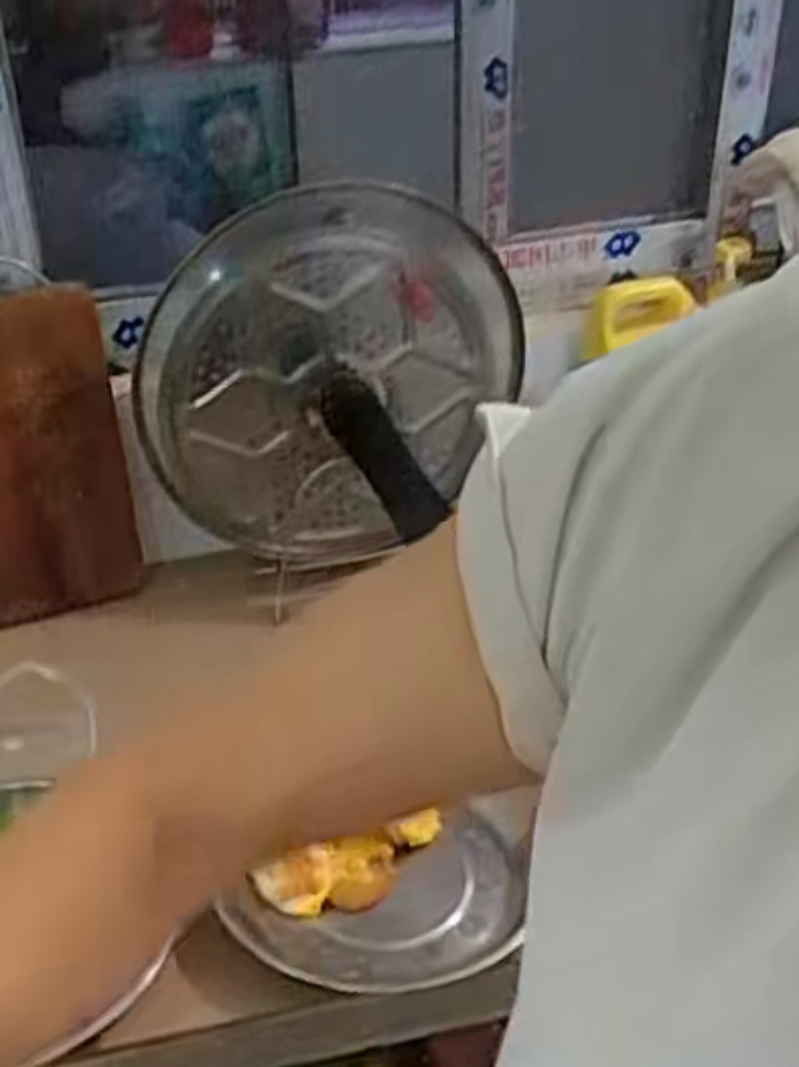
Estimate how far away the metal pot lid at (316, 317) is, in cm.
98.1
